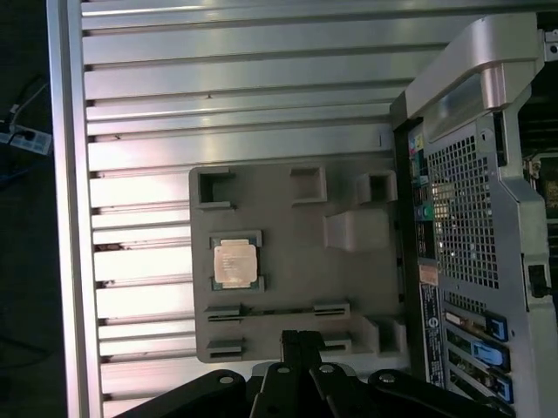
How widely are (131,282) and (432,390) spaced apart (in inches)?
13.29

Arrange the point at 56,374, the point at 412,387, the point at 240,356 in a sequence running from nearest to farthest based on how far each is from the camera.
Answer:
1. the point at 412,387
2. the point at 240,356
3. the point at 56,374

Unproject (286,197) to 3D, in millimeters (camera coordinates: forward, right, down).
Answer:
(369, 9, -18)

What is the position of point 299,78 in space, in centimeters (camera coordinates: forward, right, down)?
(38.3, 2.4, -15.0)

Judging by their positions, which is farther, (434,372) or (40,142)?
(40,142)

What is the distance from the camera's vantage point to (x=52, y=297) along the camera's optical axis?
116.3 centimetres

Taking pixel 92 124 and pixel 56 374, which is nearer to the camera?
pixel 92 124

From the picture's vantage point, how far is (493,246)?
0.236m

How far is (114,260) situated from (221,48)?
0.855 ft

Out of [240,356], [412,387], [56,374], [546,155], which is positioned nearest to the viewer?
[412,387]

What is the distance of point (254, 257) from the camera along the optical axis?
1.155ft

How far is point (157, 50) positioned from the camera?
14.98 inches

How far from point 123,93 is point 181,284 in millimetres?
219

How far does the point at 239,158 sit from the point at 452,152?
209 millimetres

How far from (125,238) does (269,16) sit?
294 mm

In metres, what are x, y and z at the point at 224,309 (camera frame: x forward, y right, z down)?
(0.348, -0.053, 0.096)

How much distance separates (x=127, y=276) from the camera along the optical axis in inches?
14.54

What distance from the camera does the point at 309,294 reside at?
36.6 cm

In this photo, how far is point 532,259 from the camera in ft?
0.685

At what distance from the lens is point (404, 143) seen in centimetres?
36.3

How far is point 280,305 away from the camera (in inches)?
14.37

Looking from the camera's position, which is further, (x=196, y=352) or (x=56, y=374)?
(x=56, y=374)

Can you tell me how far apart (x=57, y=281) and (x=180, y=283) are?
103.5cm
